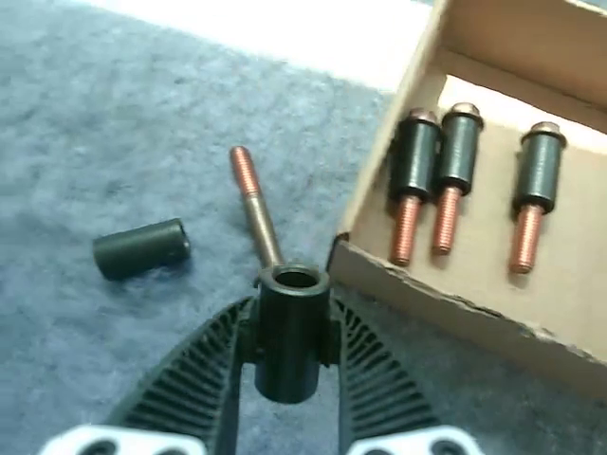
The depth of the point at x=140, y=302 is eighteen centimetres.
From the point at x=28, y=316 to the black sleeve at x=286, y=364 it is twelve centimetres.
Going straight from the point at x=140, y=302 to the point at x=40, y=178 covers eight centimetres.
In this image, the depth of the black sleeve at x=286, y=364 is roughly twelve centimetres.
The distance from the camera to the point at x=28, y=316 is seventeen centimetres.
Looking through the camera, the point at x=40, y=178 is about nineteen centimetres away.
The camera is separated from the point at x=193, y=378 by nine centimetres.
